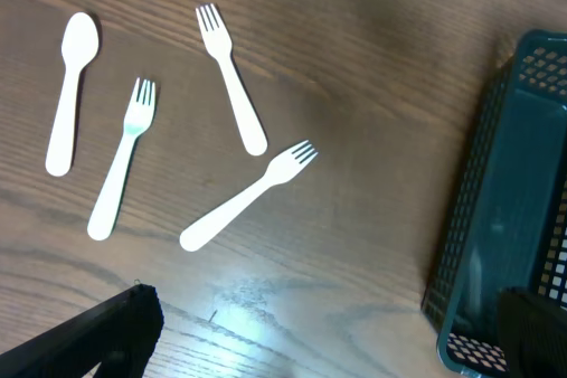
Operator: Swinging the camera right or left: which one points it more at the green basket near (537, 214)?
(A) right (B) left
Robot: A
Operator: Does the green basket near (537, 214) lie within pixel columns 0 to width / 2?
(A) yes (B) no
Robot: B
